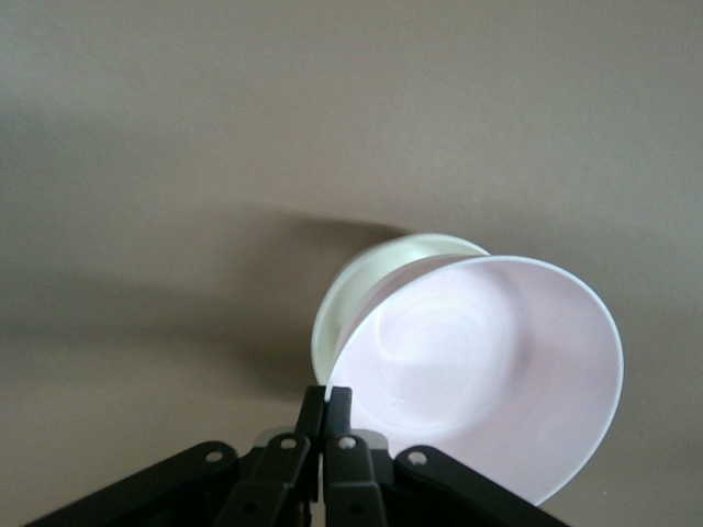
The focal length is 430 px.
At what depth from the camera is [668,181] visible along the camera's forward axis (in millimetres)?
277

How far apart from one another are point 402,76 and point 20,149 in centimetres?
19.6

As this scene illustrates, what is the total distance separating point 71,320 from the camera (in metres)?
0.229

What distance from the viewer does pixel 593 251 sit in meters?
0.279

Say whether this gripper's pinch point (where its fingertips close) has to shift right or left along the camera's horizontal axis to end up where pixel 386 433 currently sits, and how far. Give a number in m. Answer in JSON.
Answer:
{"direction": "right", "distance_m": 0.024}

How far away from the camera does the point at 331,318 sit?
0.775 feet

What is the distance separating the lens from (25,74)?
19.9cm

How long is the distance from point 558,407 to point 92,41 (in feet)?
0.879

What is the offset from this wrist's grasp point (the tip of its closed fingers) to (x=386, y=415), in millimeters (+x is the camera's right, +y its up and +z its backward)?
(24, -3, -25)

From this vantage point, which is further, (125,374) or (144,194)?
(125,374)

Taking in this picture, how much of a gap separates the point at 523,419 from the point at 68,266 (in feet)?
0.776

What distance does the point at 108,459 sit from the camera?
0.822 feet

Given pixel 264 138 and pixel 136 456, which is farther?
pixel 136 456

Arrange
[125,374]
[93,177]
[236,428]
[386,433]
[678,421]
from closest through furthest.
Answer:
1. [386,433]
2. [93,177]
3. [125,374]
4. [236,428]
5. [678,421]

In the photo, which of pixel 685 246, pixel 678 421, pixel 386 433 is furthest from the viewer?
pixel 678 421

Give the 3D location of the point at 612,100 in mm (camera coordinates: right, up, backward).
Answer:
(156, 102, -256)

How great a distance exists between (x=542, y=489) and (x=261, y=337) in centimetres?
16.1

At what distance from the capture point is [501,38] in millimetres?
235

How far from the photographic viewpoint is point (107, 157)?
0.213 metres

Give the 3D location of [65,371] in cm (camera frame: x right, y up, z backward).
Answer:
(-16.1, -5.7, -23.4)

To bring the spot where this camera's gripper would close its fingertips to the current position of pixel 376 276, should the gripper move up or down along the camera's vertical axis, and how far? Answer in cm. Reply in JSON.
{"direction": "up", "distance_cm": 5.8}

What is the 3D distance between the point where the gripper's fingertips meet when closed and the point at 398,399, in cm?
4.0

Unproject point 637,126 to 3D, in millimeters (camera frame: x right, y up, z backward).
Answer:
(176, 88, -263)

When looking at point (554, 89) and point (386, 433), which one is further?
point (554, 89)

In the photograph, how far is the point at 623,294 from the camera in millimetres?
292

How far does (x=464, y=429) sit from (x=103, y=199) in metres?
0.211

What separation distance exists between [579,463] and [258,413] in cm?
17.7
